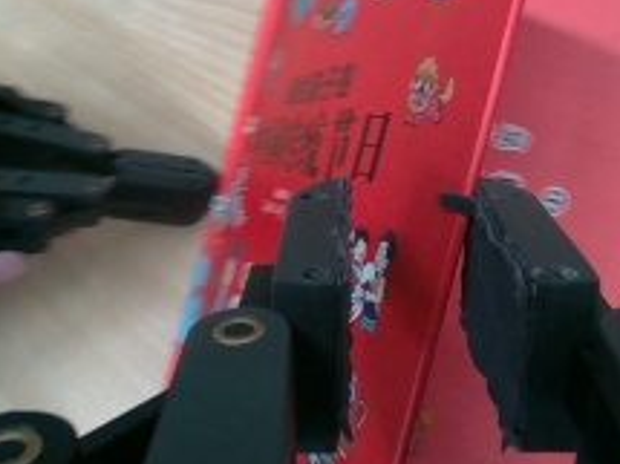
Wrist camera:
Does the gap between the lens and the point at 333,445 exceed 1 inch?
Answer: yep
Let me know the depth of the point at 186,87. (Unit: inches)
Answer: 11.2 inches
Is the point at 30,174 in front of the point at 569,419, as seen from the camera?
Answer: nope
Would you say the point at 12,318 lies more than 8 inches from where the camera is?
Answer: yep
